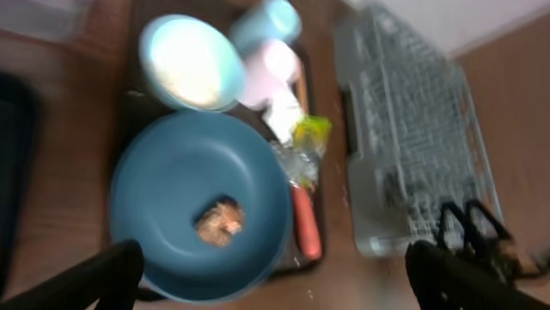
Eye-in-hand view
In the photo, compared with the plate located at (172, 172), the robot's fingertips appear lower.
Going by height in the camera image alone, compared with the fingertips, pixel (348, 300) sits lower.
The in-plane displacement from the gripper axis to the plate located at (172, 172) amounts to 4.7 inches left and 3.4 inches down.
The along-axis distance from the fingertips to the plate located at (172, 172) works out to 8.1 inches.
